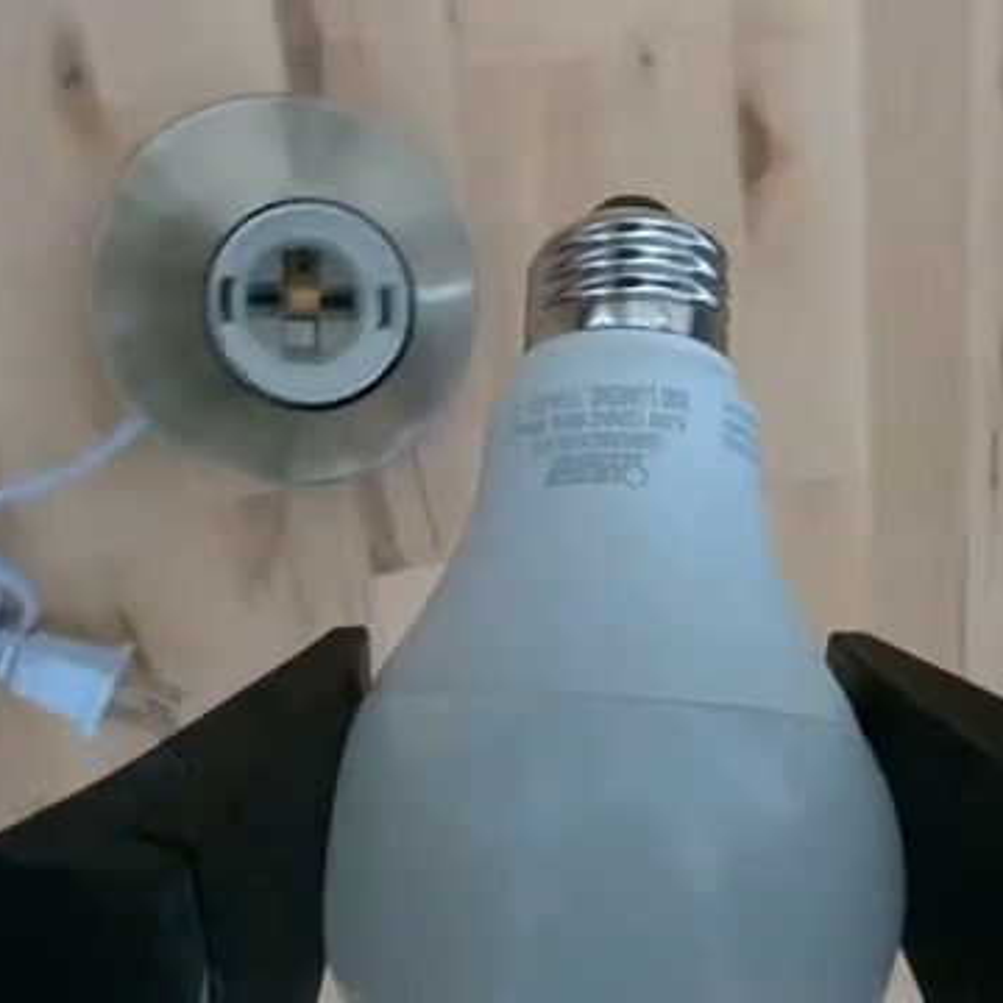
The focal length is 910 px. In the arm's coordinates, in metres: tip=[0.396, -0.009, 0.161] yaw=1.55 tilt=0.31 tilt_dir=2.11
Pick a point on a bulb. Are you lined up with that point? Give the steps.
Bulb: at (617, 834)
Spot straight below the gripper: (612, 661)
Gap right in the picture: about -0.013 m
Gap up in the picture: about -0.001 m
Picture right, in the arm's axes = (cos(yaw), sin(yaw)) = (cos(1.55), sin(1.55)) = (0.021, 1.000)
Picture up, in the arm's axes = (-sin(yaw), cos(yaw)) = (-1.000, 0.021)
Move = gap right * picture right + gap up * picture up = -0.013 * (0.021, 1.000) + (-0.001) * (-1.000, 0.021) = (0.001, -0.013) m
Goal = tip + move = (0.396, -0.009) + (0.001, -0.013) = (0.397, -0.022) m
Distance to move = sqrt(0.001^2 + (-0.013)^2) = 0.013 m
Lined up (within 0.02 m)? 0.013 < 0.02, so yes
